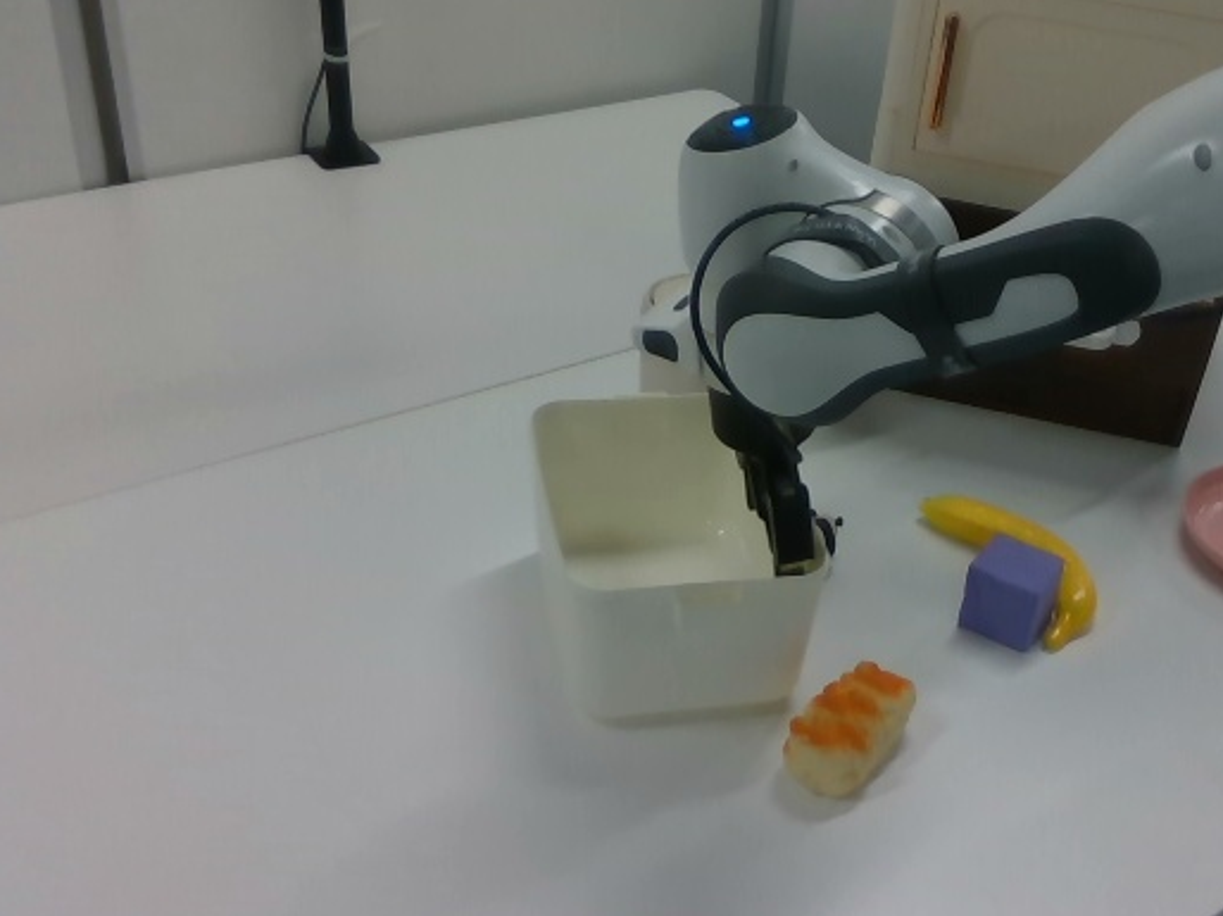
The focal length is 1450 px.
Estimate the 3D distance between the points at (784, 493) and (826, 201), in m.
0.217
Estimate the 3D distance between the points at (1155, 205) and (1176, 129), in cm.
3.8
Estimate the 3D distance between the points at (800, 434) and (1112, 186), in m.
0.345
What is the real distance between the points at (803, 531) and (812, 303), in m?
0.256
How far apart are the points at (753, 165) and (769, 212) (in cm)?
3.2
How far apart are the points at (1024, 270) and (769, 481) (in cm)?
33.3
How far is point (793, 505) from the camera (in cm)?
97.8
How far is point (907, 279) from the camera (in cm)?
73.8
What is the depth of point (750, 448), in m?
0.986
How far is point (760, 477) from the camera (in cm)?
102.1
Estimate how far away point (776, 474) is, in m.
1.000
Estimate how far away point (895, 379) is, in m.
0.774
